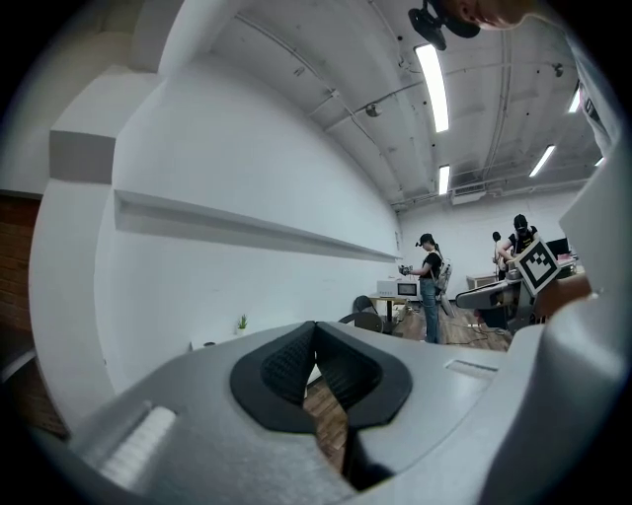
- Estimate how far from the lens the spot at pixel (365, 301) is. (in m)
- Roughly 2.06 m.
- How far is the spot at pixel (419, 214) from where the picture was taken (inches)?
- Depth: 172 in.
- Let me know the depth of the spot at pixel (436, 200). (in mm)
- About 3959 mm from the camera.
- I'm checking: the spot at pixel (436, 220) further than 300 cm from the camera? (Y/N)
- Y
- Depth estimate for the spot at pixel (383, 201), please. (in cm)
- Around 355 cm.
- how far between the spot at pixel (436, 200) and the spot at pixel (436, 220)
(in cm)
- Straight line: 66 cm.
